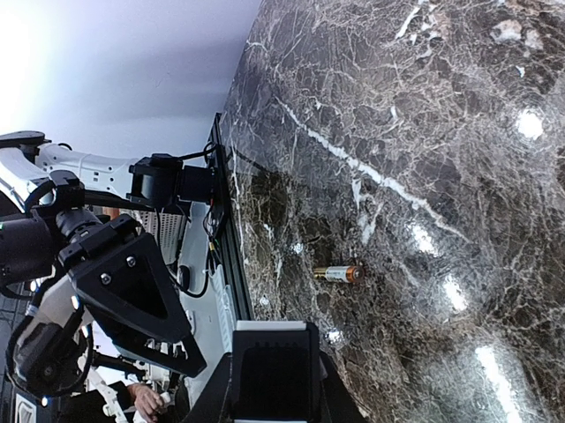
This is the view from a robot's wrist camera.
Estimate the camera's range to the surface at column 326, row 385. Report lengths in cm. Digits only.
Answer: 7.0
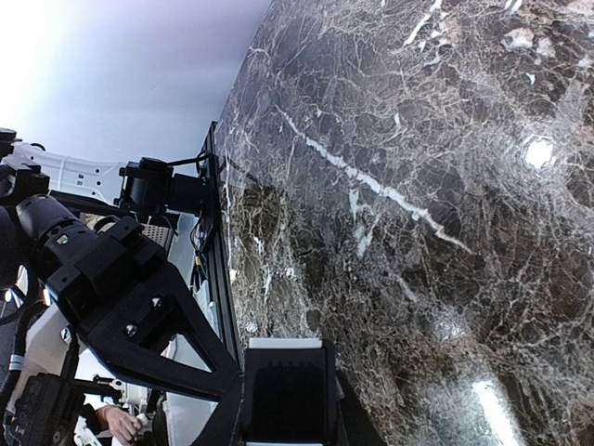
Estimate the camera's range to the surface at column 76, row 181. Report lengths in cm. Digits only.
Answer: 38.9
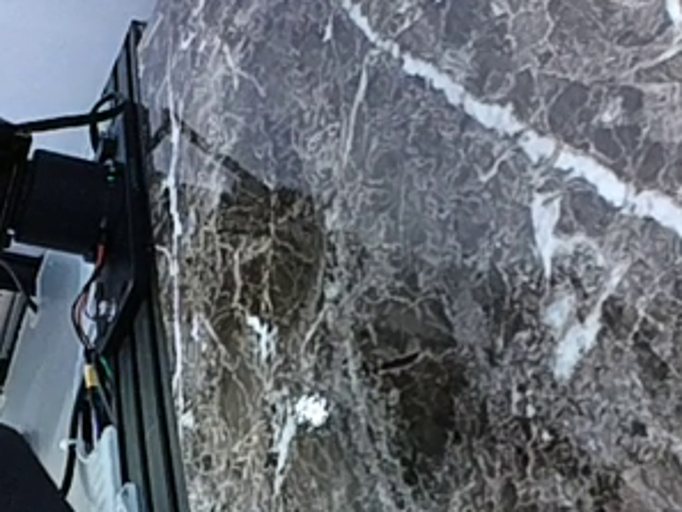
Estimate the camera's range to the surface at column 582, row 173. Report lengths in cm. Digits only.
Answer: 16.6
